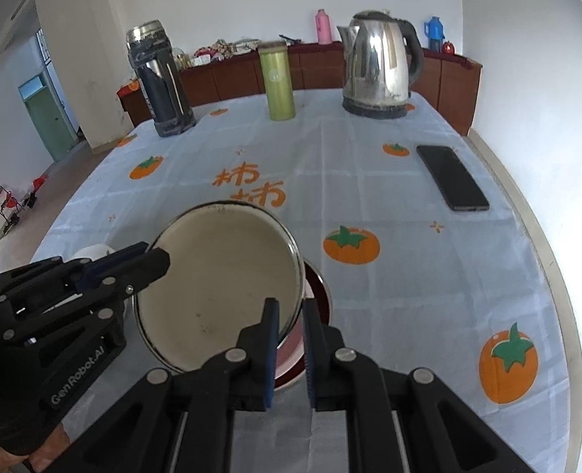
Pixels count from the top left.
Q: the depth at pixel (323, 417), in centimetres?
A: 16.8
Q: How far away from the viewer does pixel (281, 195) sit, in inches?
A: 13.9
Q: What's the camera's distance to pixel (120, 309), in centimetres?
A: 9.7
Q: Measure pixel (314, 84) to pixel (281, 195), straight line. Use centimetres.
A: 201.9
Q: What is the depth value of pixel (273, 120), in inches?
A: 21.1
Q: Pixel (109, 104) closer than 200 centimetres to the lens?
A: No.
